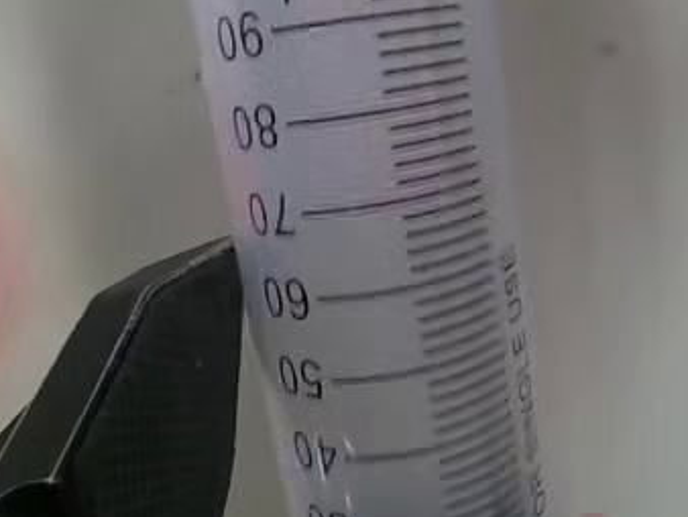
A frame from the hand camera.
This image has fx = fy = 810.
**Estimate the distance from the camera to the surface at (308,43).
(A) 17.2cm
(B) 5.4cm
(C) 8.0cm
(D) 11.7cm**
C

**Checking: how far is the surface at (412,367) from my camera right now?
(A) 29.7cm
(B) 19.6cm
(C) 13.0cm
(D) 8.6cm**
D

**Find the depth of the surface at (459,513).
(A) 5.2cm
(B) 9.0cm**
B

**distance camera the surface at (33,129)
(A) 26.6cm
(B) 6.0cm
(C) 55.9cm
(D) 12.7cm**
D

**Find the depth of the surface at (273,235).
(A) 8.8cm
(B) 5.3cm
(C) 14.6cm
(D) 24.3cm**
A

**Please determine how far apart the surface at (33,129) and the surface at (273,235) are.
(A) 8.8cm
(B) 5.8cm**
B

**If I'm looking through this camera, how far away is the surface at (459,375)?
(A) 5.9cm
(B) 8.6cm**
B

